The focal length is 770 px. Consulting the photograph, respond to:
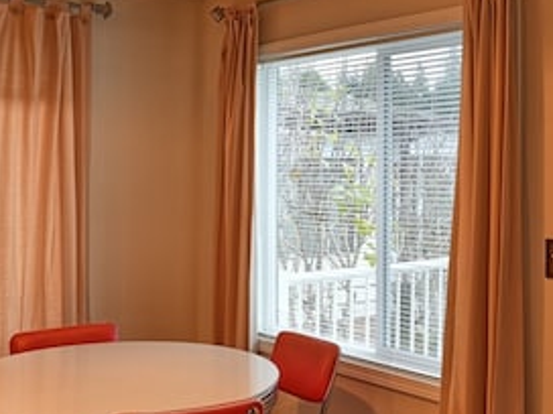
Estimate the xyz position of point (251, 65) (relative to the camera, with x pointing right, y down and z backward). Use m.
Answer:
(-0.11, -0.67, -3.63)

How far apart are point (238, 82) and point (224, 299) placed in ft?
3.48

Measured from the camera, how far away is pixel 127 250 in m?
4.10

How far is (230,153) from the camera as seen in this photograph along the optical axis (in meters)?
3.71

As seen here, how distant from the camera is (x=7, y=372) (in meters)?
2.82

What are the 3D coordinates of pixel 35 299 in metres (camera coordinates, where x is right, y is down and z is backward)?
(-1.08, 0.41, -3.68)

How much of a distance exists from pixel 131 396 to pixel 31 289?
1.34 m

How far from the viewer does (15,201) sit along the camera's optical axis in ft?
11.9

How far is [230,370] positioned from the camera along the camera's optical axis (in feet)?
9.26

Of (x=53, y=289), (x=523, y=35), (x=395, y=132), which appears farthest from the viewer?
(x=53, y=289)

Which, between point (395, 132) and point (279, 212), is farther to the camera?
point (279, 212)

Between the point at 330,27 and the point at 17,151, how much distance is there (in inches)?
59.7

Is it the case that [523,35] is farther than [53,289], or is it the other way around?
[53,289]

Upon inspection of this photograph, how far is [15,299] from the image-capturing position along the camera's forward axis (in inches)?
143

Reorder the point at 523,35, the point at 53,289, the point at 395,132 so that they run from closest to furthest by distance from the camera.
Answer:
the point at 523,35 < the point at 395,132 < the point at 53,289

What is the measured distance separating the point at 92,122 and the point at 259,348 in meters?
1.39

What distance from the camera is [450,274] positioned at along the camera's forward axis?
2.70 m

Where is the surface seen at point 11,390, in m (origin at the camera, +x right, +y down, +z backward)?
(-0.83, 0.58, -2.59)

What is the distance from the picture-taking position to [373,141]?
3.23 metres

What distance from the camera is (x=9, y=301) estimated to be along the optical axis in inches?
142

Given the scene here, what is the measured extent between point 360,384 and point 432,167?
3.19 feet

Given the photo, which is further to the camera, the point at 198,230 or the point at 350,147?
the point at 198,230

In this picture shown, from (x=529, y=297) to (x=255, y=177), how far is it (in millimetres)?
1539
